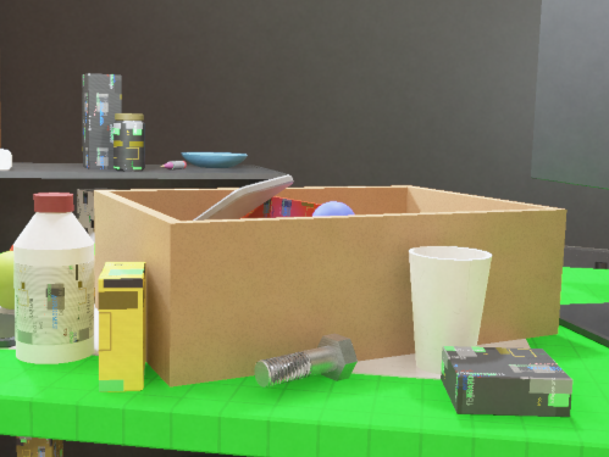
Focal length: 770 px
Compute the depth of the bolt at pixel 321,361 in camera coordinates. No need to be exact. Tell me briefly. Answer: 57cm.
Which has the larger distance to the camera, the box at pixel 505,382 or the surface at 374,263? Answer in a sentence. Answer: I'd go with the surface at 374,263.
Depth reading at the cup at pixel 446,300? No need to be exact. Tell me briefly. Answer: Somewhere near 59cm.
As seen in the photo, which lies farther from the camera: the surface at 151,302 or the surface at 537,128? Answer in a sentence. Answer: The surface at 537,128 is the more distant one.
Give me the depth of the surface at 425,204. No need to be exact. Answer in a sentence. Answer: The depth is 90cm.
camera to the surface at 590,46 distance pls
No need to be exact. Tell me briefly. Answer: 85cm.
Which is closer: the surface at 511,350, the surface at 599,266? Tell me briefly. Answer: Should be the surface at 511,350.
